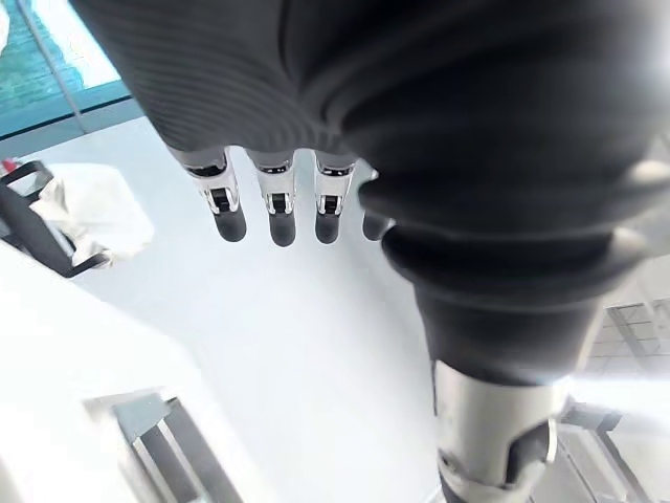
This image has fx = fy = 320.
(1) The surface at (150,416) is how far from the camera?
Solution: 0.299 meters or so.
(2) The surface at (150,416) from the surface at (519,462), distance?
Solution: 0.331 meters
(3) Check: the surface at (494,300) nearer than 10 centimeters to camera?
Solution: Yes.
